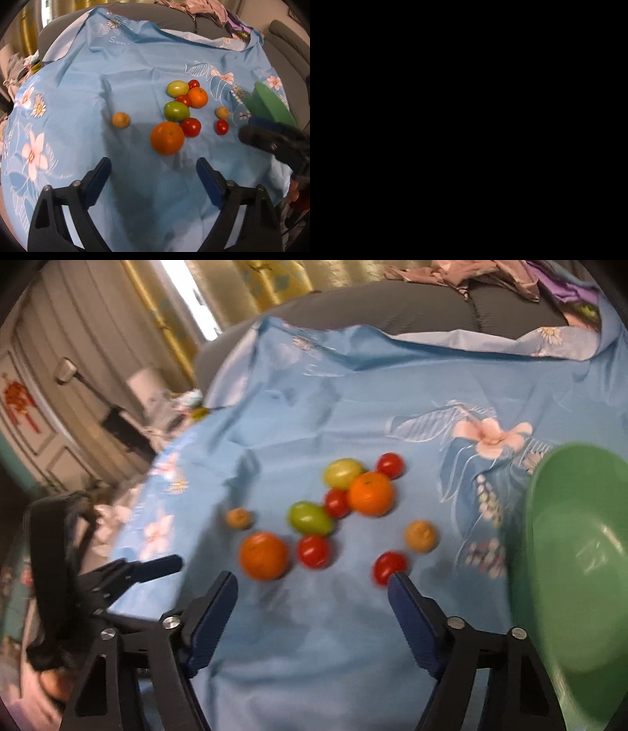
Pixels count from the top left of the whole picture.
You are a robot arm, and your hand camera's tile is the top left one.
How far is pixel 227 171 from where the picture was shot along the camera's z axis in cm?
15.4

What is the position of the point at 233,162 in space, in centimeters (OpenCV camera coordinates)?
(13.2, 6.0, 16.5)

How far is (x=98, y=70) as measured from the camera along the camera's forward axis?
24.3 centimetres

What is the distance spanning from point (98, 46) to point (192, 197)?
474 millimetres

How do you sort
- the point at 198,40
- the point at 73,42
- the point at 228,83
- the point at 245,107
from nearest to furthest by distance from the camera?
the point at 245,107, the point at 228,83, the point at 73,42, the point at 198,40

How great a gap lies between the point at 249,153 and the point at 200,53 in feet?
1.35

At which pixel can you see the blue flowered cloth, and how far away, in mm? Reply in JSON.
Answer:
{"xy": [135, 58], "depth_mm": 244}

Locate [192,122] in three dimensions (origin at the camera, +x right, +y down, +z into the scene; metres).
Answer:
(0.055, -0.006, 0.173)

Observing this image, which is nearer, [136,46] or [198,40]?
[136,46]

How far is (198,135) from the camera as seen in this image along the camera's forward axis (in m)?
0.19

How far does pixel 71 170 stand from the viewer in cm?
12.7

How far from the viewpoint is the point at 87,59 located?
0.27 m

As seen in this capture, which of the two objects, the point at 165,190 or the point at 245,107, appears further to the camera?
the point at 245,107

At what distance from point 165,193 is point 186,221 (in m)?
0.05

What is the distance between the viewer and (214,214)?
0.314 ft

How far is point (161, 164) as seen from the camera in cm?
15.6

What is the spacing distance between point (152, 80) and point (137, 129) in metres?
0.12

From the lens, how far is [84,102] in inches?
6.49
